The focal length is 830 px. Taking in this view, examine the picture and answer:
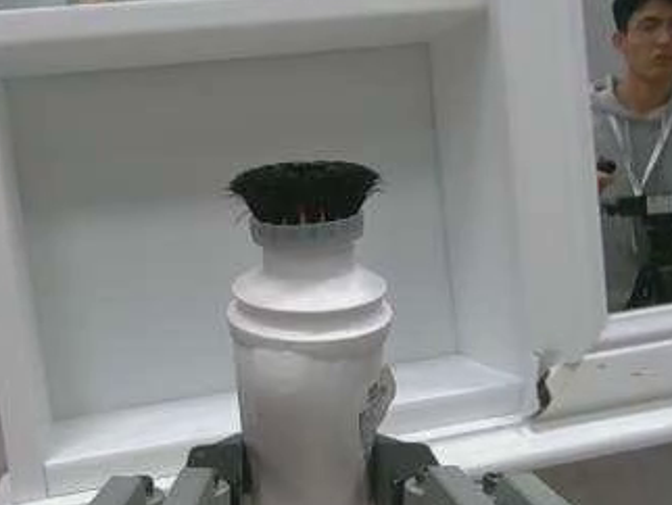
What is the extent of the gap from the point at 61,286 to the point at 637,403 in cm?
31.8

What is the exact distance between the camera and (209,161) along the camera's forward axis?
47.5cm

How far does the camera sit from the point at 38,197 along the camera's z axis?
1.464 feet

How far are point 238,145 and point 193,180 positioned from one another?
0.03m

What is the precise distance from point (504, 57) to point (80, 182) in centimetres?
23.6

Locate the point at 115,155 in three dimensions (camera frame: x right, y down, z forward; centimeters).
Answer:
(-12.5, -5.5, 45.8)

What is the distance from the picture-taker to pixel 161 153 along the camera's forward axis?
0.47 m

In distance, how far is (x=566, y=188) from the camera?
0.42 metres

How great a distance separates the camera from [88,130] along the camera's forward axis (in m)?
0.45

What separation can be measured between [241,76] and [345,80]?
0.06m

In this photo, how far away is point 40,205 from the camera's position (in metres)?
0.45

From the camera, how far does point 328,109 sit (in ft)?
1.61

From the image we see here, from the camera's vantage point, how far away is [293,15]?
395mm

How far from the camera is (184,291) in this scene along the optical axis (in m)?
0.47

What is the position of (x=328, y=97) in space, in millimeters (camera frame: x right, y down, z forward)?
(-5, -92, 491)

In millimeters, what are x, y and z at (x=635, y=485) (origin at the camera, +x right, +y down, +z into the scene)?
(197, 154, 556)
